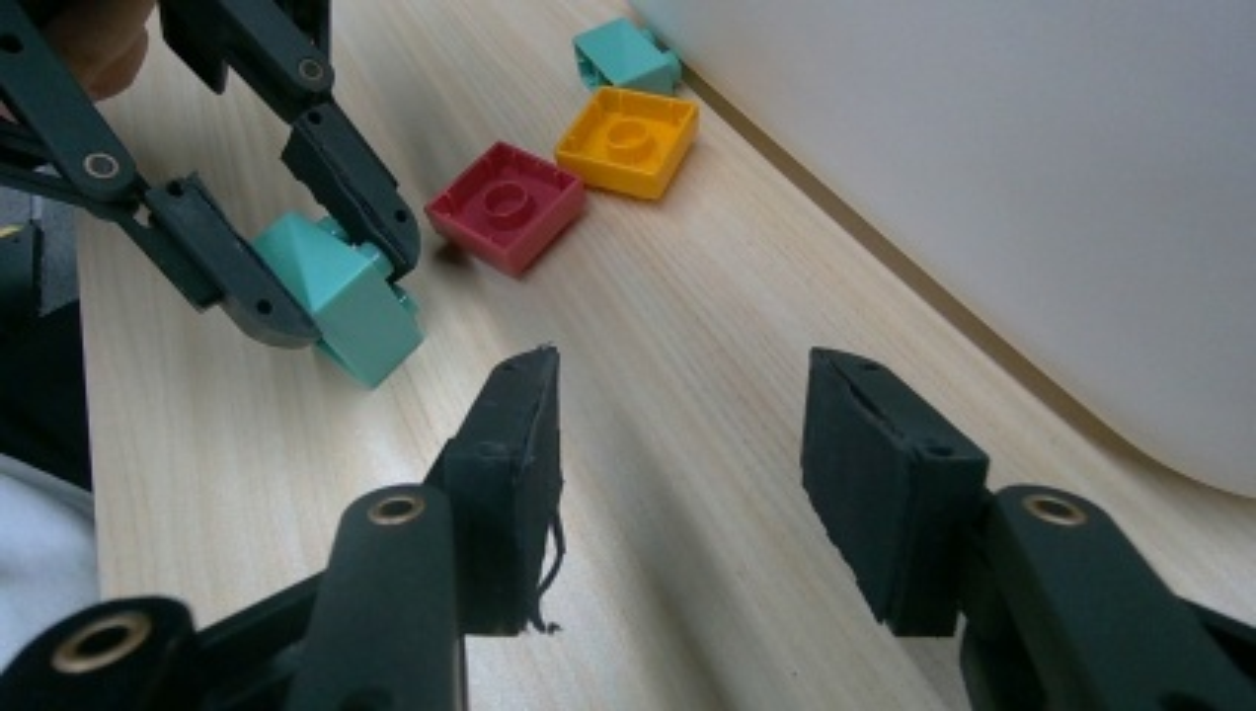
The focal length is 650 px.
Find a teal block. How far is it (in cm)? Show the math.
Position in the image: (333, 274)
Edge pixels: (293, 213), (395, 366)
Apparent span = sqrt((395 - 293)^2 + (366 - 213)^2) = 184 px
Actual span ≈ 4.3 cm
Depth = focal length * actual span / apparent span = 650 * 4.3 / 184 = 15.2 cm
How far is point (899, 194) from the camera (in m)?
0.143
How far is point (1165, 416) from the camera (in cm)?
11.2
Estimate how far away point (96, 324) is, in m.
0.185
